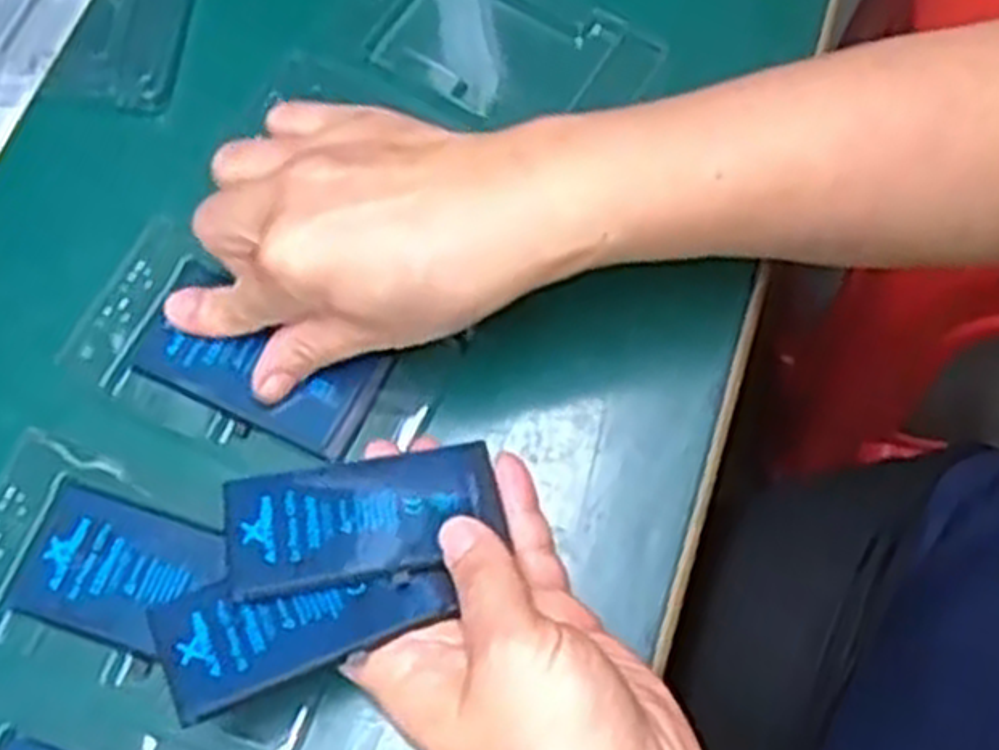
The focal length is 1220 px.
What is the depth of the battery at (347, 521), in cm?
38.9
